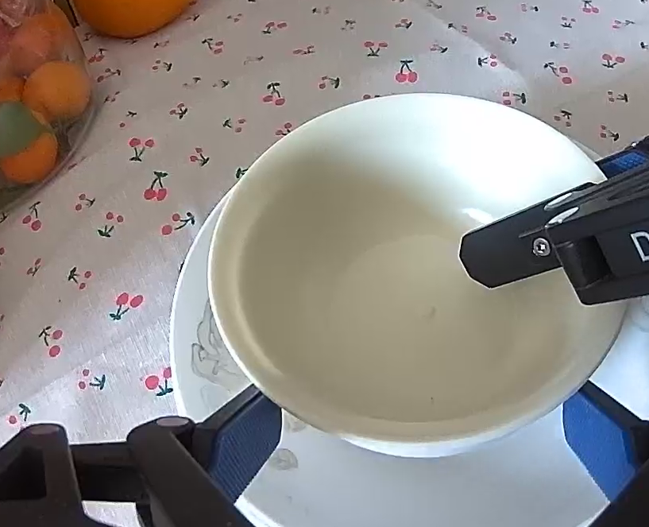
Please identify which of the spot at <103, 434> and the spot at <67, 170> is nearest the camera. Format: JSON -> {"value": "spot at <103, 434>"}
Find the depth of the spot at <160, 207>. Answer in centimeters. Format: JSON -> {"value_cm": 28.2}
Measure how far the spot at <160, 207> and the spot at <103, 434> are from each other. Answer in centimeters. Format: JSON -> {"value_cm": 11.4}
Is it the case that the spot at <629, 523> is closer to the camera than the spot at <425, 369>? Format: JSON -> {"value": true}
